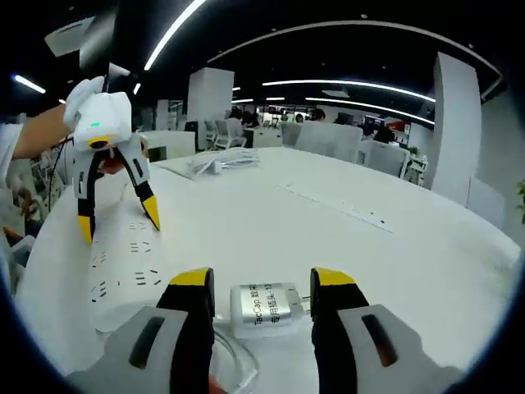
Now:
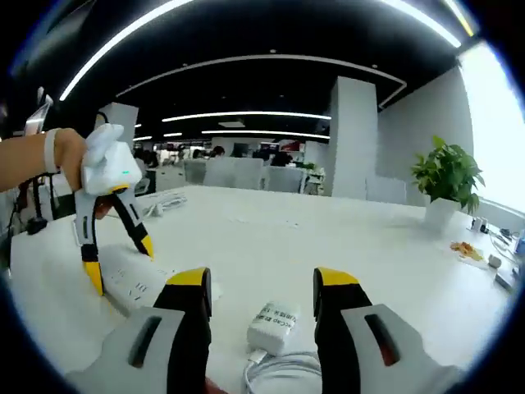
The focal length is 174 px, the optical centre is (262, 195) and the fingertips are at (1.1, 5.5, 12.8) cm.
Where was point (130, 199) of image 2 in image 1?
[134, 153]
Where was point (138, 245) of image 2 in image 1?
[143, 207]
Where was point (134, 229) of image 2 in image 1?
[137, 187]
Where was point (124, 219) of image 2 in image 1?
[130, 175]
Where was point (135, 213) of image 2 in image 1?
[140, 169]
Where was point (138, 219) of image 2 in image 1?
[142, 177]
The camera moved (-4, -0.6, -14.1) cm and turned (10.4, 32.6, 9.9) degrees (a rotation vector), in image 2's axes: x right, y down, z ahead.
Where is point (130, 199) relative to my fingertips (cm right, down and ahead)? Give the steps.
In image 1: (134, 153)
Lens distortion: too large to triangulate
Estimated depth ≈ 20.5 cm
Right of the camera ≈ -19.8 cm
Down from the camera ≈ 0.5 cm
Offset = (right, down, depth) − fingertips = (-19.8, 0.5, 20.5) − (1.1, 5.5, 12.8) = (-20.9, -5.0, 7.7) cm
Between the fingers? no
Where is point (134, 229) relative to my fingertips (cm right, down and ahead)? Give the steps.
In image 1: (137, 187)
Lens distortion: too large to triangulate
Estimated depth ≈ 20.3 cm
Right of the camera ≈ -19.0 cm
Down from the camera ≈ 5.0 cm
Offset = (right, down, depth) − fingertips = (-19.0, 5.0, 20.3) − (1.1, 5.5, 12.8) = (-20.1, -0.5, 7.5) cm
Between the fingers? no
